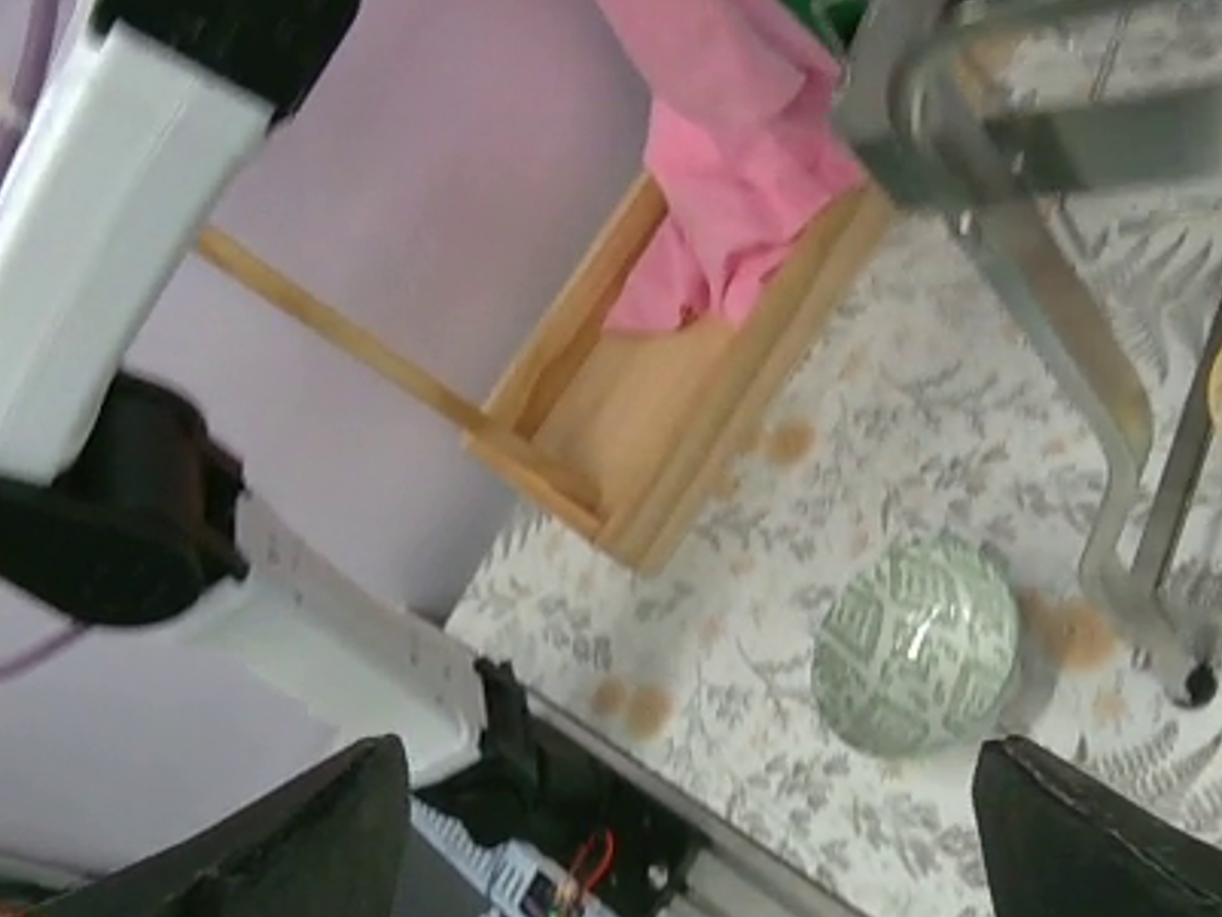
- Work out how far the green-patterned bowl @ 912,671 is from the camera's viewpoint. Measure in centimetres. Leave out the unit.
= 65.4
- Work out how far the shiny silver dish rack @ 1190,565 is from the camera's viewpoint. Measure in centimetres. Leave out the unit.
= 59.5
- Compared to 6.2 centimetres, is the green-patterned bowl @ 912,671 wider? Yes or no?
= yes
